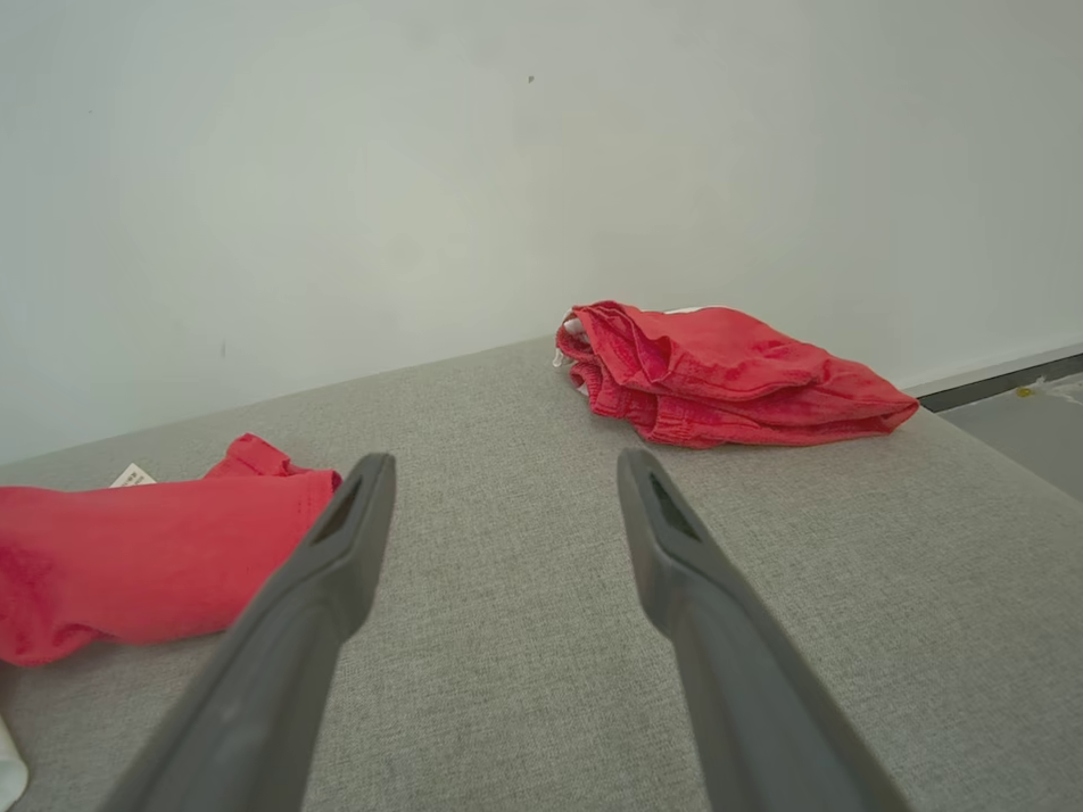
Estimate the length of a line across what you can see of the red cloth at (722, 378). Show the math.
Real size ≈ 18.1 cm
Edges: (571, 370), (893, 387)
Size in the image = √((893 − 571)² + (387 − 370)²) = 322 px
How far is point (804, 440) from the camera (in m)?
0.301
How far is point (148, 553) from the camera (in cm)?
23.3
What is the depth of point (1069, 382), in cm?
94.2
